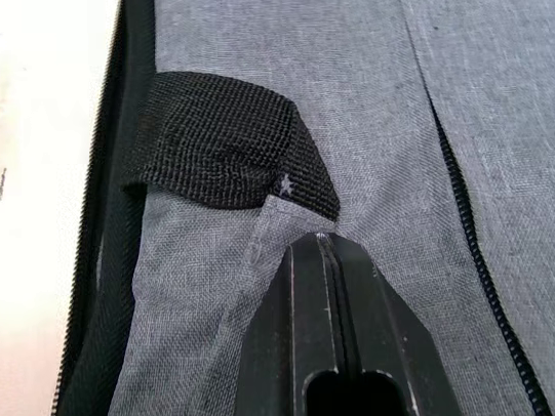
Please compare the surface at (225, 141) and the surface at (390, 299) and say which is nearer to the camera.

surface at (390, 299)

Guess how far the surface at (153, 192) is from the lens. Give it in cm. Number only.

10.6

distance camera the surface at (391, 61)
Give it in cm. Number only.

11.7

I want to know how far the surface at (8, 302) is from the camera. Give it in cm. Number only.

11.1

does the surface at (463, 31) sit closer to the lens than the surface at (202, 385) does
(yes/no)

No

